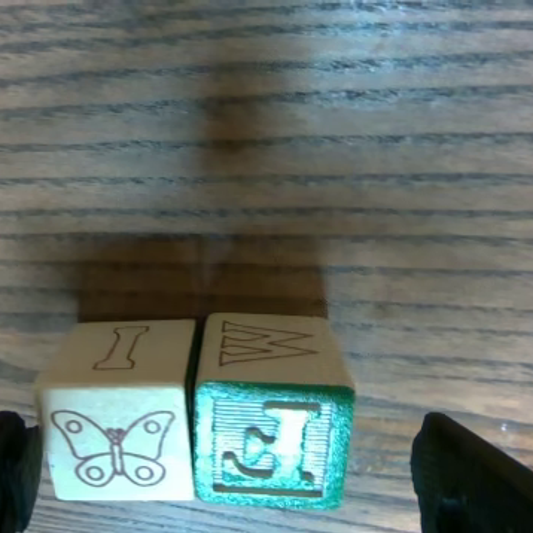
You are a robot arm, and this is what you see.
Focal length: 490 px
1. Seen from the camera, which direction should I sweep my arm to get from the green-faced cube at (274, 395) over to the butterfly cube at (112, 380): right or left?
Left
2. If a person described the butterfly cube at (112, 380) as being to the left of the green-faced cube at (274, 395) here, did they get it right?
Yes
